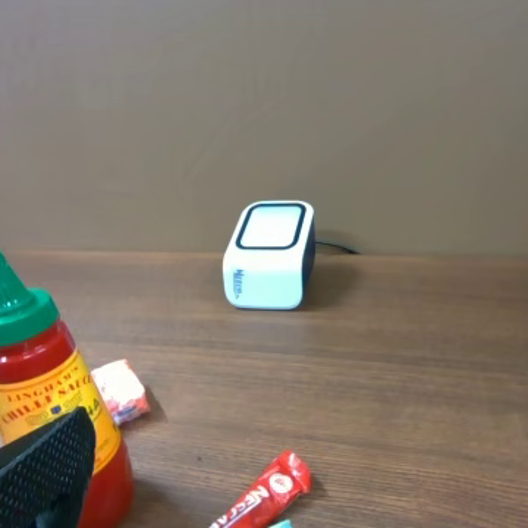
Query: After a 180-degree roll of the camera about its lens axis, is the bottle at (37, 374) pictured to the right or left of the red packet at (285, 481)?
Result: right
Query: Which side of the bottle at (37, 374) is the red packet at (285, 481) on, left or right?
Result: right
